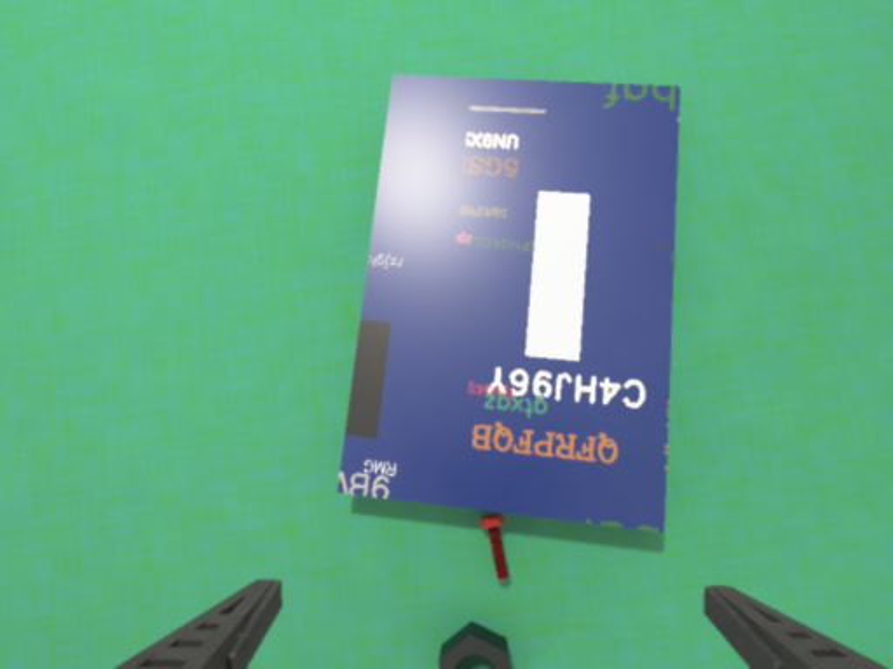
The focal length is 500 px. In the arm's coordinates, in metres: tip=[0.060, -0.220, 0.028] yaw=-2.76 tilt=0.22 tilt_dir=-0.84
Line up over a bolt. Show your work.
Bolt: at (496, 542)
Spot straight below the gripper: (490, 523)
Gap right in the image ≈ 0.002 m
Gap up in the image ≈ -0.007 m
Image right, in the arm's axes = (cos(yaw), sin(yaw)) = (cos(-2.76), sin(-2.76)) = (-0.928, -0.372)
Image up, in the arm's axes = (-sin(yaw), cos(yaw)) = (0.372, -0.928)
Move = gap right × image right + gap up × image up = 0.002 × (-0.928, -0.372) + (-0.007) × (0.372, -0.928) = (-0.004, 0.006) m
New position = tip + move = (0.060, -0.220) + (-0.004, 0.006) = (0.056, -0.214) m
Length of the move = √((-0.004)² + 0.006²) = 0.007 m
Lined up before moving (within 0.02 m)? 0.007 < 0.02, so yes
